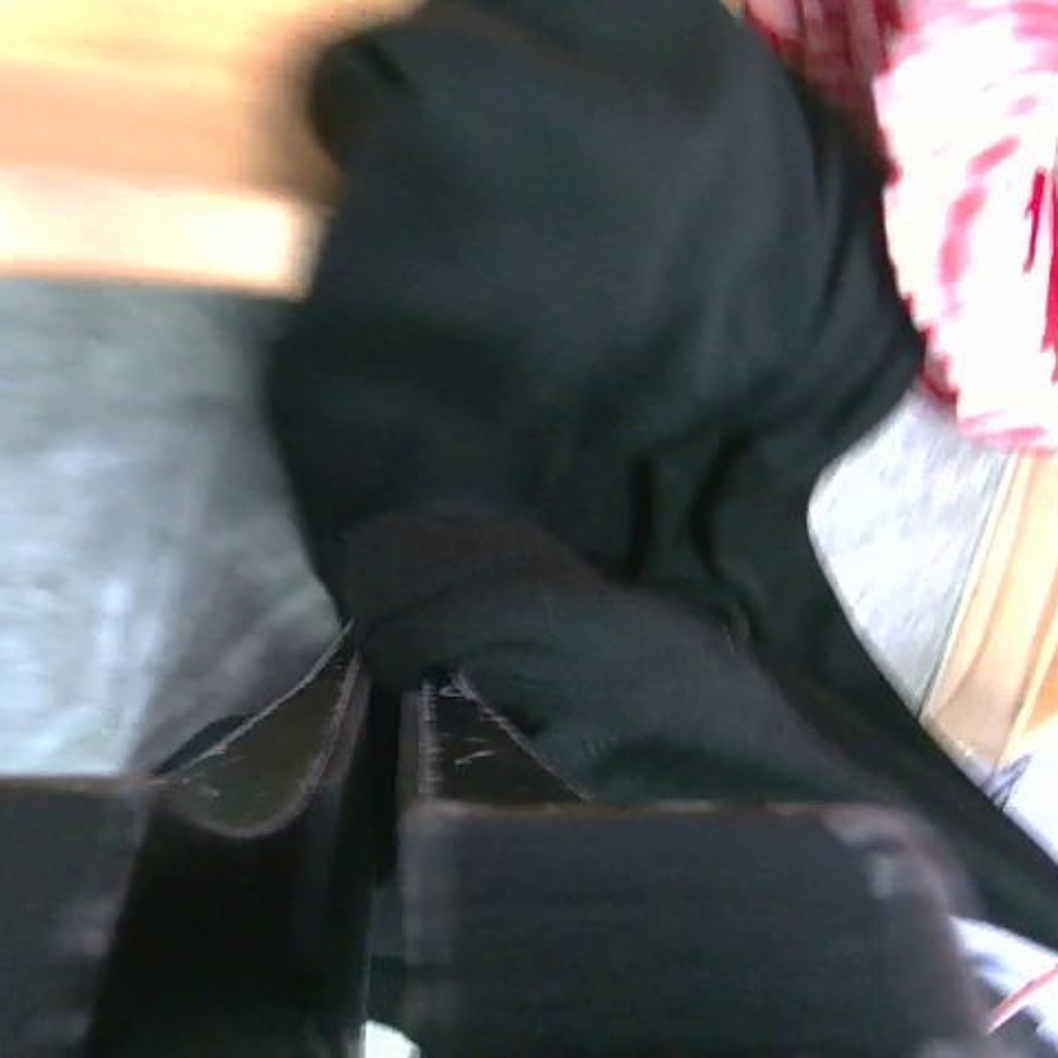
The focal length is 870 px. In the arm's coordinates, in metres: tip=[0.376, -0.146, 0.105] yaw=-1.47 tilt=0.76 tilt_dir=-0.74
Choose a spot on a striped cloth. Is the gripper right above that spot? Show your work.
Striped cloth: at (968, 89)
Where the gripper would land: (202, 485)
Offset right in the image ≈ 0.150 m
Offset up in the image ≈ 0.092 m
Image right, in the arm's axes = (cos(yaw), sin(yaw)) = (cos(-1.47), sin(-1.47)) = (0.101, -0.995)
Image up, in the arm's axes = (-sin(yaw), cos(yaw)) = (0.995, 0.101)
Move = offset right · image right + offset up · image up = 0.150 · (0.101, -0.995) + 0.092 · (0.995, 0.101) = (0.107, -0.140) m
New position = tip + move = (0.376, -0.146) + (0.107, -0.140) = (0.483, -0.286) m
Length of the move = √(0.107² + (-0.140)²) = 0.176 m
Lined up (within 0.02 m)? 0.176 ≥ 0.02, so no
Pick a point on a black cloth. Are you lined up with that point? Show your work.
Black cloth: at (585, 347)
Where the gripper would land: (202, 485)
Offset right in the image ≈ 0.066 m
Offset up in the image ≈ 0.039 m
Image right, in the arm's axes = (cos(yaw), sin(yaw)) = (cos(-1.47), sin(-1.47)) = (0.101, -0.995)
Image up, in the arm's axes = (-sin(yaw), cos(yaw)) = (0.995, 0.101)
Move = offset right · image right + offset up · image up = 0.066 · (0.101, -0.995) + 0.039 · (0.995, 0.101) = (0.045, -0.062) m
New position = tip + move = (0.376, -0.146) + (0.045, -0.062) = (0.421, -0.208) m
Length of the move = √(0.045² + (-0.062)²) = 0.077 m
Lined up (within 0.02 m)? 0.077 ≥ 0.02, so no
